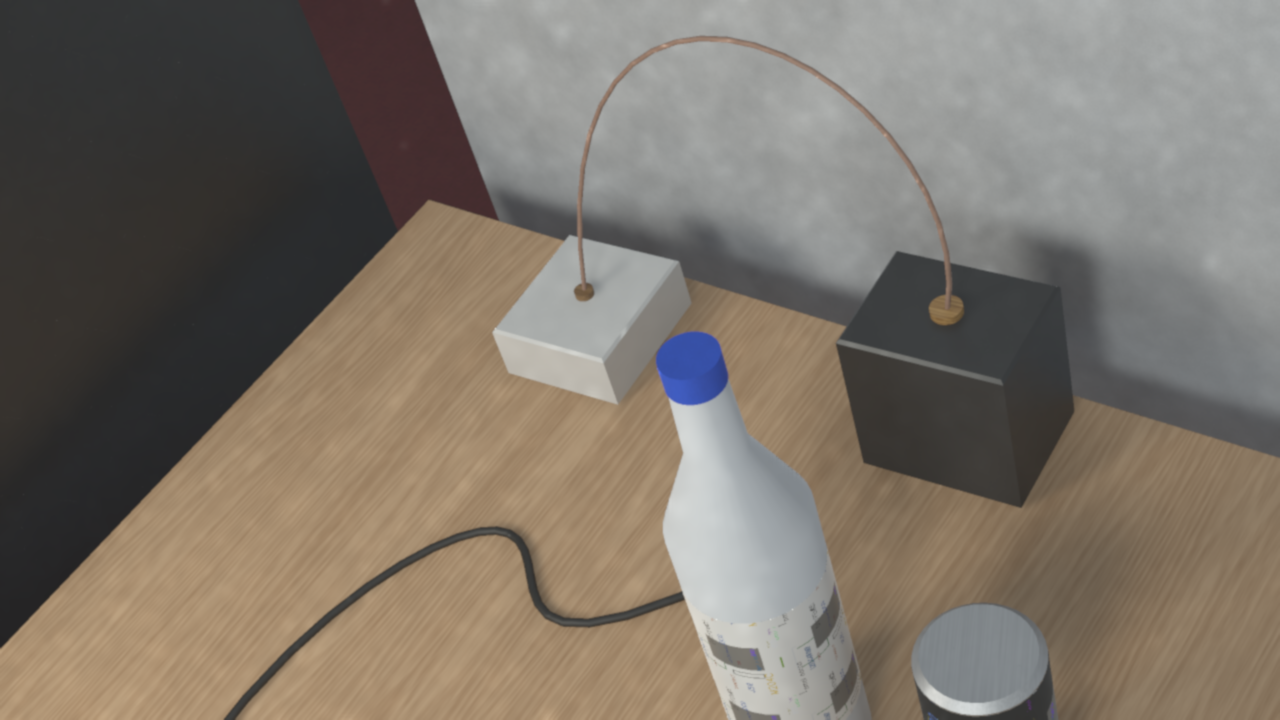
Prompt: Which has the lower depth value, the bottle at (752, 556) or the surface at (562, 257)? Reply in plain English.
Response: The bottle at (752, 556) sits closer.

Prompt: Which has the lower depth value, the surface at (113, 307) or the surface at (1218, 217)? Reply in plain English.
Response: The surface at (1218, 217) sits closer.

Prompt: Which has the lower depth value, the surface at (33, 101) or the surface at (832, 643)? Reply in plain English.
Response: The surface at (832, 643) sits closer.

